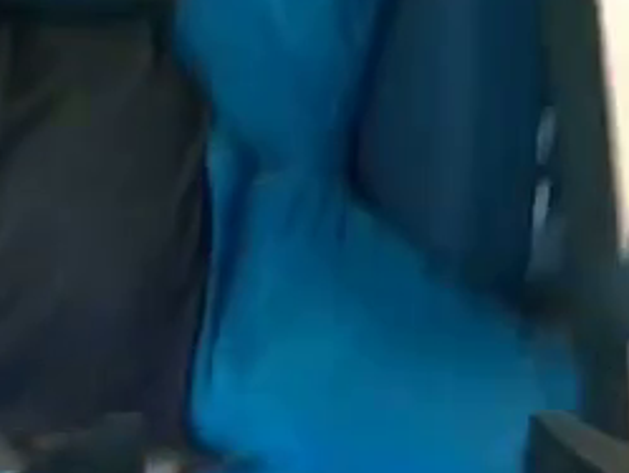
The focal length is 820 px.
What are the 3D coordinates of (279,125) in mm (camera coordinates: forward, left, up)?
(461, 21, 61)

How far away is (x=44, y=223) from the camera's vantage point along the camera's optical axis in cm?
43.1

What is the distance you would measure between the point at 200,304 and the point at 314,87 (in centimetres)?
13.7

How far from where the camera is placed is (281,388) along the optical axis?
1.396 feet

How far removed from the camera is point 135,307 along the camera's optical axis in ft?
1.47

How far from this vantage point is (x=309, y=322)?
42.7cm

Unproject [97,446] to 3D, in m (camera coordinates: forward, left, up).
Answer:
(0.088, 0.024, -0.023)

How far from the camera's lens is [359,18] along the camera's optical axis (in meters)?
0.45

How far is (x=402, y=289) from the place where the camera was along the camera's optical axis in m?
0.42

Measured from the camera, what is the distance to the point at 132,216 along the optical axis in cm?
45.0

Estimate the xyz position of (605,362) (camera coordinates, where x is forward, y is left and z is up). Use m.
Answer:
(0.247, -0.086, -0.038)

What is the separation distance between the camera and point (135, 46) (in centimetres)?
48.3

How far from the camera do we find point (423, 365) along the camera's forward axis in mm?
409
